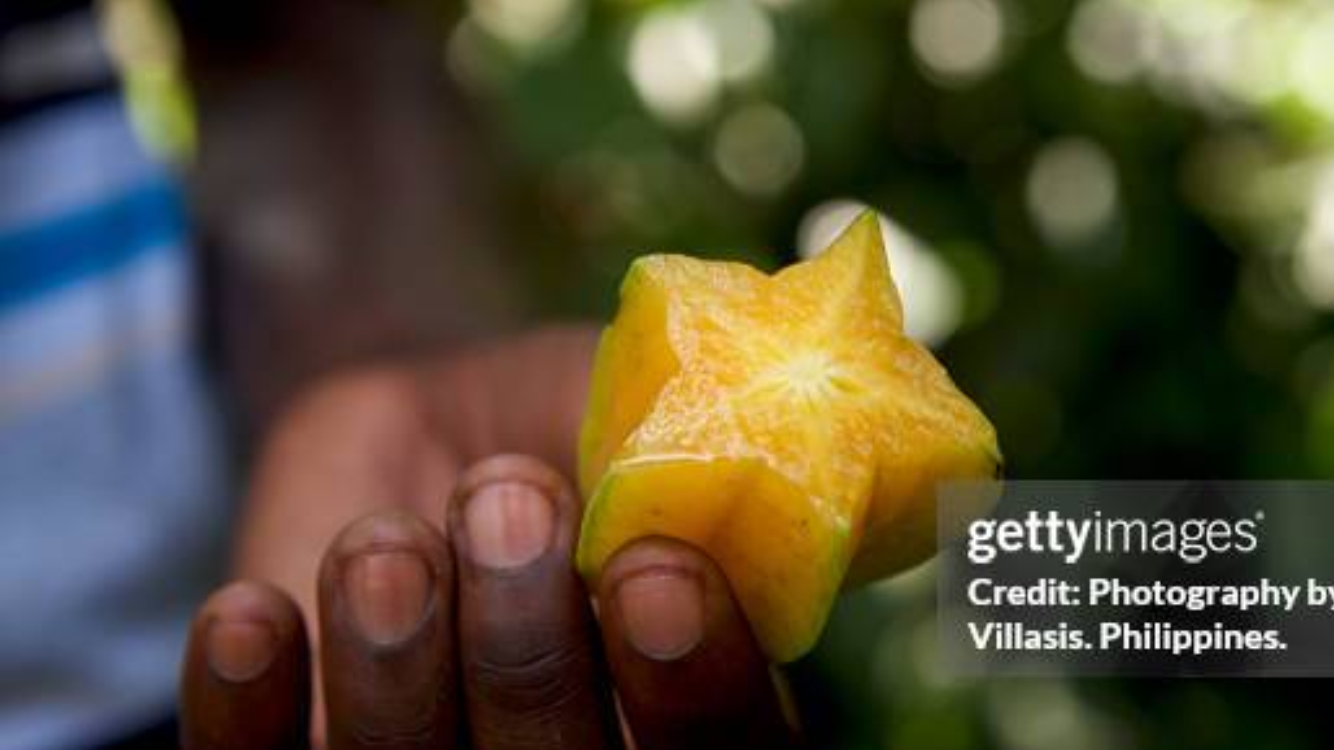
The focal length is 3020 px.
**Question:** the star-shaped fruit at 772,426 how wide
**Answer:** Roughly 6.0 cm

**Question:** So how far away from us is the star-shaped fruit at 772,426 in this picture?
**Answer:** Roughly 43.6 cm

